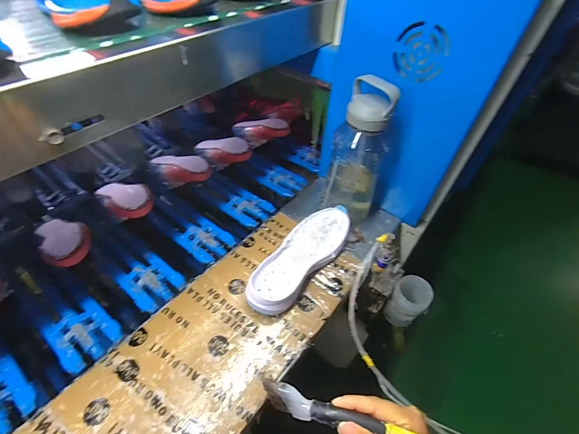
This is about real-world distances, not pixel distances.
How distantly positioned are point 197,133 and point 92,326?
664 mm

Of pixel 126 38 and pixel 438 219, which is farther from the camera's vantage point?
pixel 438 219

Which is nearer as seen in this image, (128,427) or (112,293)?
(128,427)

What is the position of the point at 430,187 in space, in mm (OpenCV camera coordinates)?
(302, -63, 645)

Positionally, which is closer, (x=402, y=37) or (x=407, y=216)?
(x=402, y=37)

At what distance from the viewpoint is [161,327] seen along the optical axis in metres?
0.508

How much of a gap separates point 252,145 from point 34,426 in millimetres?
761

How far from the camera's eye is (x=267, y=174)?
85.8cm

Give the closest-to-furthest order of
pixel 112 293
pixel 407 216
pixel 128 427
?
pixel 128 427
pixel 407 216
pixel 112 293

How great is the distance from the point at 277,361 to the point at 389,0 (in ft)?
2.062

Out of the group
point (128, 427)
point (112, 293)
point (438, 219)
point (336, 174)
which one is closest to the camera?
point (128, 427)

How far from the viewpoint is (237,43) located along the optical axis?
2.144ft

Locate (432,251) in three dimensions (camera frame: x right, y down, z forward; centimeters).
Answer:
(85.3, 20.6, 178.9)

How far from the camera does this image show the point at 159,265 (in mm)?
645

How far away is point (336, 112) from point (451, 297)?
158.3 centimetres

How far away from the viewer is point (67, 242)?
1.768 feet

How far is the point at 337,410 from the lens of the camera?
0.946 feet

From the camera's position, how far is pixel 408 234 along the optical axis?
2.478ft

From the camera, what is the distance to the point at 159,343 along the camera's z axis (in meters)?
0.490

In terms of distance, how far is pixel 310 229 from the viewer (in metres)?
0.655

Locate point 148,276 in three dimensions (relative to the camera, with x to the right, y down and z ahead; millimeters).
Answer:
(-286, 121, 605)

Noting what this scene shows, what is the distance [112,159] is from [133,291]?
46.6 cm

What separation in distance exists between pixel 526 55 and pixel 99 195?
0.850 metres
